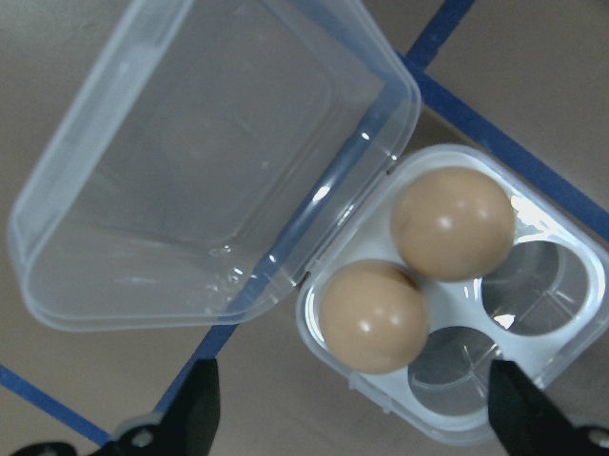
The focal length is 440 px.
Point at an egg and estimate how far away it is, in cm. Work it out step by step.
Pixel: (373, 309)
Endpoints: (364, 260), (381, 372)
Span in the image = √((381 − 364)² + (372 − 260)²) = 113 px
Actual span ≈ 4.0 cm
Distance from the camera = focal length × actual span ÷ span in the image = 440 × 4.0 ÷ 113 = 15.6 cm
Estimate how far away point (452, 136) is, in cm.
19.3
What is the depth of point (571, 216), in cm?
19.7
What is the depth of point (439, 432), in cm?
18.7
